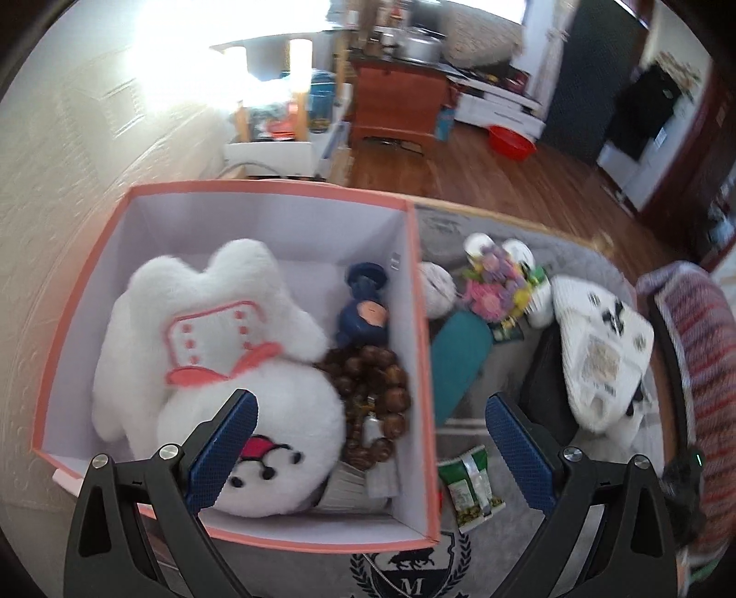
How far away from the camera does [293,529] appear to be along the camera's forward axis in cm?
15.0

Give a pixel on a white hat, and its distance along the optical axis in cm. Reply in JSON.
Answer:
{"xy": [598, 349], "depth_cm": 28.2}

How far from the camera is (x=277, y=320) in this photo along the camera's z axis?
0.20m

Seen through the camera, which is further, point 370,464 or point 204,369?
point 370,464

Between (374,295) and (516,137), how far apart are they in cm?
202.1

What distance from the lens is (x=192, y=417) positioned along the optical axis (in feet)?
0.47

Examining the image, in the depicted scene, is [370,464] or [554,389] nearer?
[370,464]

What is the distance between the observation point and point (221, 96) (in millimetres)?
391

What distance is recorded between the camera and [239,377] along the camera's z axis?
16.5 centimetres

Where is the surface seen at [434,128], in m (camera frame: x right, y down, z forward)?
(0.333, -0.915, 1.190)

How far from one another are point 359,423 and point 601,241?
2.361 ft

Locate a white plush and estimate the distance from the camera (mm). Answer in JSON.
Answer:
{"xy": [219, 353], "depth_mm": 163}

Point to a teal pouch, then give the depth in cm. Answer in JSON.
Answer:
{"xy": [455, 359], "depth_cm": 29.9}

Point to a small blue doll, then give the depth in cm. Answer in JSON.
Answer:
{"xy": [363, 313], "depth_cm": 29.8}

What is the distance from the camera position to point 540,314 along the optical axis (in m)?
0.35

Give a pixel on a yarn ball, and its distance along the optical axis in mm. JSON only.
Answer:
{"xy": [437, 289], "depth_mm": 324}

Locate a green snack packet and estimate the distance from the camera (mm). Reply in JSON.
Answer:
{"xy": [468, 487], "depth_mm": 243}

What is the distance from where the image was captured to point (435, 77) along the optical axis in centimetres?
92.9

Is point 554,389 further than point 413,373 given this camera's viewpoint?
Yes

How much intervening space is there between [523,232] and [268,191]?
1.435 feet

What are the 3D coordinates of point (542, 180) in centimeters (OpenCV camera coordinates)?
(111.6, -83.0, 143.1)

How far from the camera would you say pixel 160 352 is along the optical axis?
14.6 cm

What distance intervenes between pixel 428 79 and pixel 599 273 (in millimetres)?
1106
